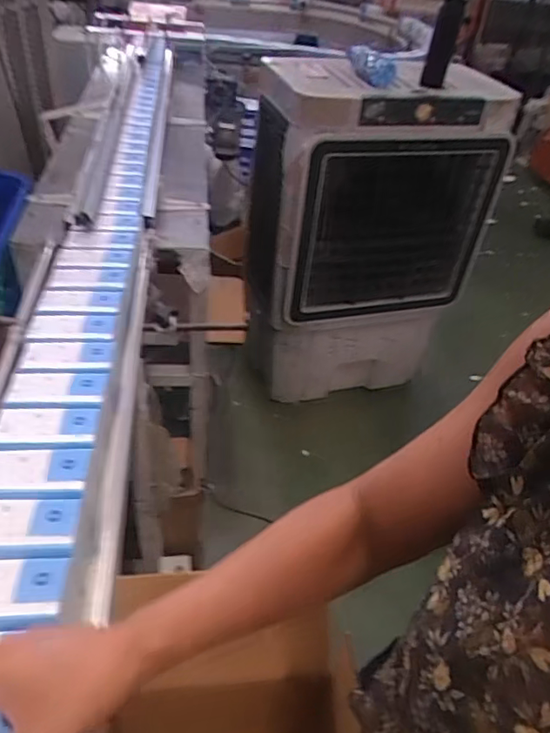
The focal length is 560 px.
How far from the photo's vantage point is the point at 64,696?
338 millimetres

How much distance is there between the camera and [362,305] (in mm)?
1789

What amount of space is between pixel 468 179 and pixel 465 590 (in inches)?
59.71

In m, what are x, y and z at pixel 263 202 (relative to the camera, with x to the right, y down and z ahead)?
(-0.037, -0.523, 1.781)

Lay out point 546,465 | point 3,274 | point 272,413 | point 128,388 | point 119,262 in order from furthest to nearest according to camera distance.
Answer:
point 272,413, point 3,274, point 119,262, point 128,388, point 546,465

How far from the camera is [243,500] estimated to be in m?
1.764

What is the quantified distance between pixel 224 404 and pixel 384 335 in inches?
24.28

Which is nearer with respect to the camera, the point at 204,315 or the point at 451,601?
the point at 451,601

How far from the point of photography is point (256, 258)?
1930 millimetres

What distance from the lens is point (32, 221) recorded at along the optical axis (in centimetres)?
121.3

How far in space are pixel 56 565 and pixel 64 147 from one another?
4.106 ft

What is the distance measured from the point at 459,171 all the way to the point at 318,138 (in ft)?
1.478

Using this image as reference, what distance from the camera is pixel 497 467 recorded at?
31.4 cm

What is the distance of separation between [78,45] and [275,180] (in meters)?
1.013

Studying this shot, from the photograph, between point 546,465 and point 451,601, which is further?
point 451,601

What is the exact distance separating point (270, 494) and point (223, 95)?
149.4cm

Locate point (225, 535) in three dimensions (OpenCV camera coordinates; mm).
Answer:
(-144, 494, 1632)

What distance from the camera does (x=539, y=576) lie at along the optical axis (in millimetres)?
274

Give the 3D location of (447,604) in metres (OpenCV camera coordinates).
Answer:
(0.099, 0.137, 0.322)

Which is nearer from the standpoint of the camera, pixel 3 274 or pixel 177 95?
pixel 3 274

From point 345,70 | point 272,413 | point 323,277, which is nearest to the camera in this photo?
point 345,70

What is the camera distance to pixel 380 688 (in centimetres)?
37.8

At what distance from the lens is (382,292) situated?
70.30 inches
